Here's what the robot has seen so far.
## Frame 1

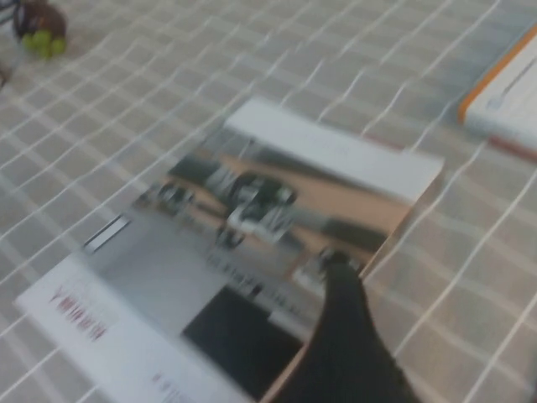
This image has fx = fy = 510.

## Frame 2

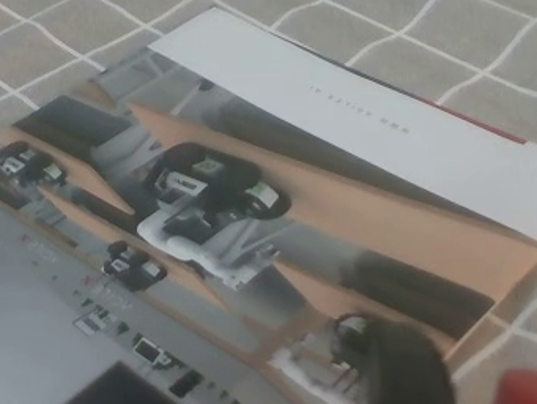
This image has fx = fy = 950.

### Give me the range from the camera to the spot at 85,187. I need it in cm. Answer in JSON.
{"answer_cm": 38.3}

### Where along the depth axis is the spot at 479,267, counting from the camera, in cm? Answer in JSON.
{"answer_cm": 34.1}

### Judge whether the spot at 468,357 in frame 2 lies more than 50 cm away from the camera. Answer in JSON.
{"answer": false}

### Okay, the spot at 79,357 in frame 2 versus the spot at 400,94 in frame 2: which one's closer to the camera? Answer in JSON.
{"answer": "spot at 79,357 in frame 2"}

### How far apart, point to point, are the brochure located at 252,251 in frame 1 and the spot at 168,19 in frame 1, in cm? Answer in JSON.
{"answer_cm": 43.2}

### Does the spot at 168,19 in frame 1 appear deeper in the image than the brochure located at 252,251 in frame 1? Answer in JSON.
{"answer": true}

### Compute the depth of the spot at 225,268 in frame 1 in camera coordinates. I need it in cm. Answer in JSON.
{"answer_cm": 39.4}

